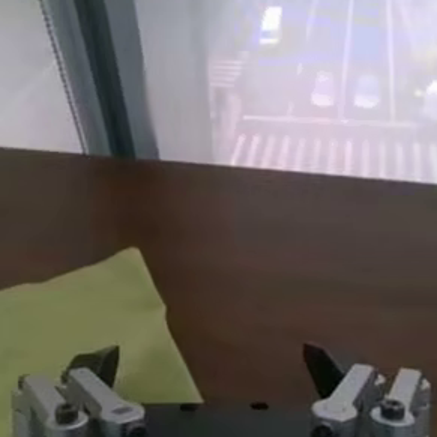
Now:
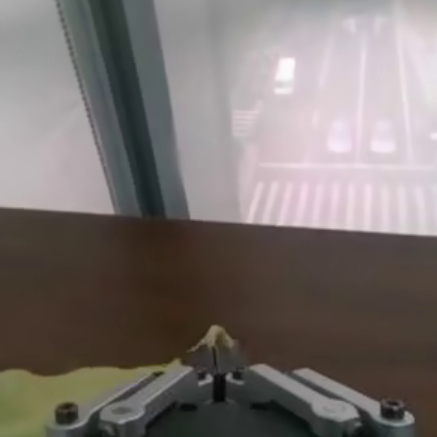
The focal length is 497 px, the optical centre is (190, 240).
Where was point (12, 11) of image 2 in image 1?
out of view
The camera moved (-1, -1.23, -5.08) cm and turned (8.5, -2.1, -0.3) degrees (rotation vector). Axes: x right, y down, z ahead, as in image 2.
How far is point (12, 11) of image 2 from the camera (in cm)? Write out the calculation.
Match in image 1: out of view, so can't triangulate
Depth by eye ~ 55.8 cm
